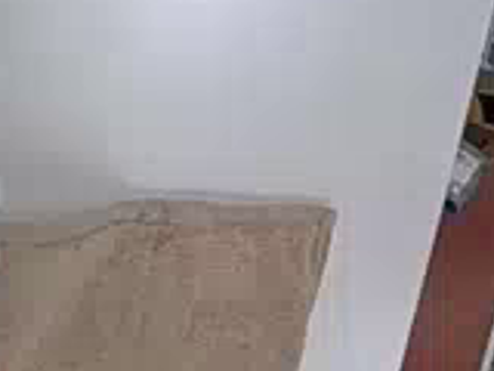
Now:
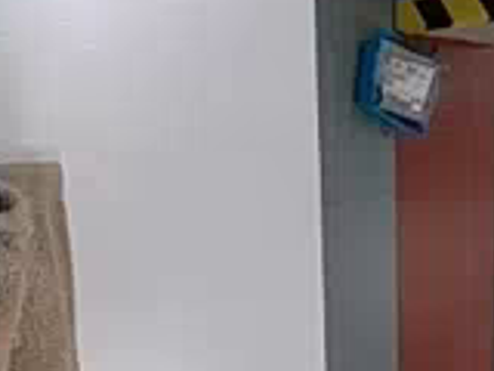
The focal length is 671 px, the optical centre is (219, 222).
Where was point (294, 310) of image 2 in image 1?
[381, 368]
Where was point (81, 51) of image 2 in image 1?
[321, 175]
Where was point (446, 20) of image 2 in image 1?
out of view
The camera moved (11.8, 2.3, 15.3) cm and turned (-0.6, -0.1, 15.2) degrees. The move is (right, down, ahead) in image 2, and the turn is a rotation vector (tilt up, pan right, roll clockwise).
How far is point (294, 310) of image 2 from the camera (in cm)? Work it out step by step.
Same point in image 1: (381, 368)
Lens distortion: small
Without the rotation = (381, 368) rotated by (0.6, 0.1, -15.2) degrees = (414, 313)
Shift in x = 414 - 294 = 120 px
Pixels from centre = 414 - 219 = 195 px
Depth = (focal length * move right - pixels from centre * move ahead) / shift = (671 * 11.8 - 195 * 15.3) / 120 = (7917.8 - 2983.5) / 120 = 4934.3 / 120 = 41.1 cm
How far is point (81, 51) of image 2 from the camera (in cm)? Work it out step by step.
Same point in image 1: (321, 175)
Lens distortion: small
Without the rotation = (321, 175) rotated by (0.6, 0.1, -15.2) degrees = (305, 143)
Shift in x = 305 - 81 = 224 px
Pixels from centre = 305 - 219 = 86 px
Depth = (focal length * move right - pixels from centre * move ahead) / shift = (671 * 11.8 - 86 * 15.3) / 224 = (7917.8 - 1315.8) / 224 = 6602 / 224 = 29.5 cm
